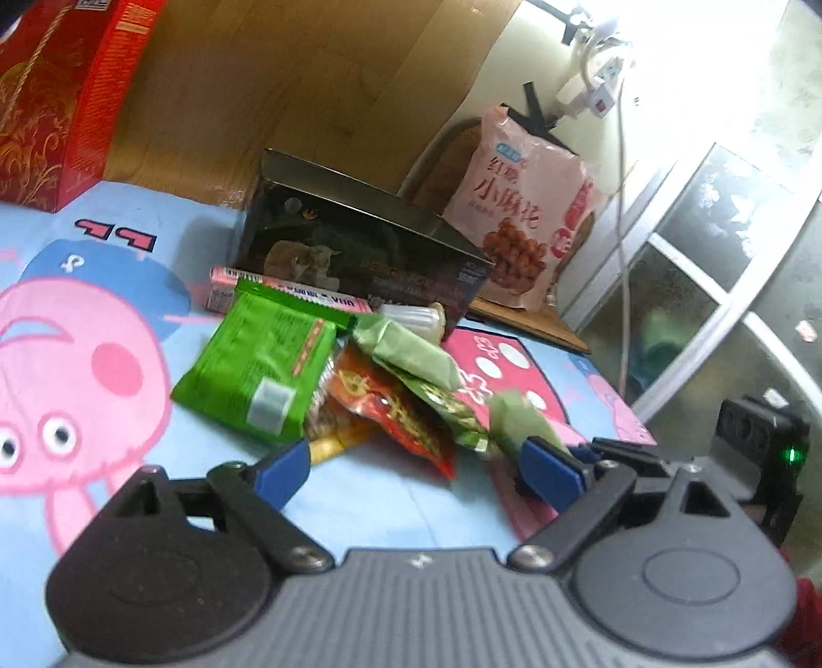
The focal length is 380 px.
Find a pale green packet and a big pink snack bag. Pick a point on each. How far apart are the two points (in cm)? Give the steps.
Pale green packet: pixel (406, 350), depth ≈ 23.0 cm
Big pink snack bag: pixel (519, 221), depth ≈ 45.9 cm
Gap across the image ≈ 21.4 cm
Depth gap = 45.9 − 23.0 = 22.9 cm
Total distance = √(gap across the image² + depth gap²) = √(21.4² + 22.9²) = 31.3 cm
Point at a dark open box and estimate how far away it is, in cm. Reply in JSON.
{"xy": [360, 247], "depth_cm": 25.9}
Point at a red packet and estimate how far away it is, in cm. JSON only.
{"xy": [391, 406], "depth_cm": 20.8}
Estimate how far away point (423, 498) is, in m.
0.197
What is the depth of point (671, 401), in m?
0.539
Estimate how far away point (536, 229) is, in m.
0.472
